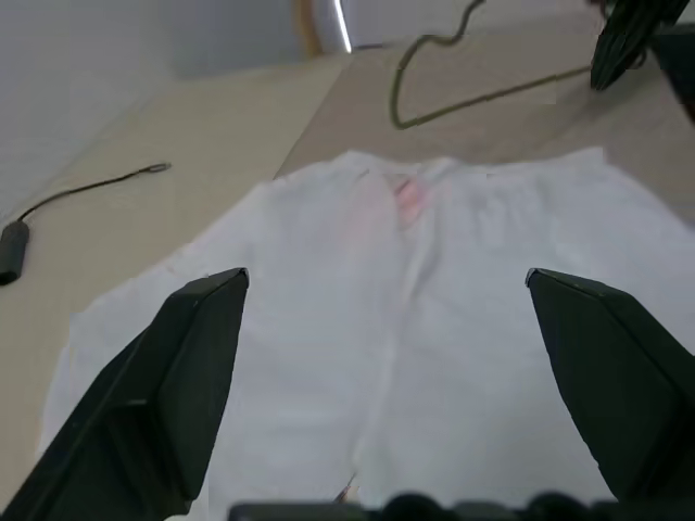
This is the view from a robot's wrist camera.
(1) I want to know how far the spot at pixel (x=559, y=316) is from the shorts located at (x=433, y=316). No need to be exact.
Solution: 7 inches
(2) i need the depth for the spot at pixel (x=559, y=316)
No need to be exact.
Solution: 4 inches
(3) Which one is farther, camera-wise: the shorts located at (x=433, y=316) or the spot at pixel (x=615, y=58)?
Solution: the spot at pixel (x=615, y=58)
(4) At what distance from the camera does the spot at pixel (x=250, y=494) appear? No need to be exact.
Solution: 8 inches
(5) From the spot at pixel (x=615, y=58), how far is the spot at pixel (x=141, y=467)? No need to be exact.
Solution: 18 inches
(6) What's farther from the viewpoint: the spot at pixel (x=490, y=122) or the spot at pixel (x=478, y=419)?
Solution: the spot at pixel (x=490, y=122)
